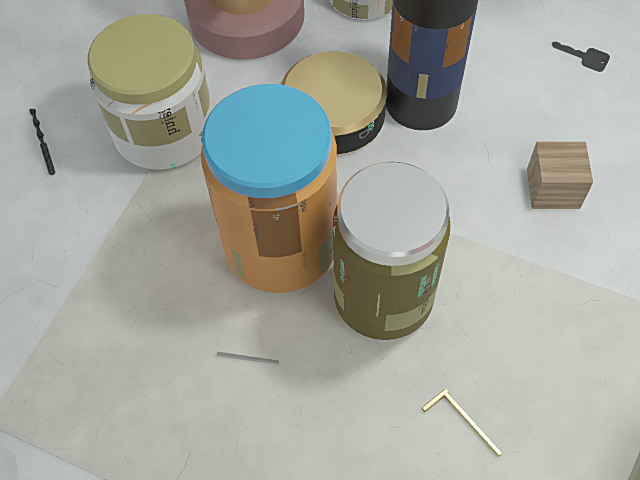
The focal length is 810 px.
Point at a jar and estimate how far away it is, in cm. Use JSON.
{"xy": [389, 248], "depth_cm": 46.3}
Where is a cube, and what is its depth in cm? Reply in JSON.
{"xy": [559, 175], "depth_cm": 59.1}
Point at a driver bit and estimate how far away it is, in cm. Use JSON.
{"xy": [248, 358], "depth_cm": 56.1}
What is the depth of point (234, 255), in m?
0.56
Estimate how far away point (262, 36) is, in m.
0.68
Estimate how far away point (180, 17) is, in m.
0.73
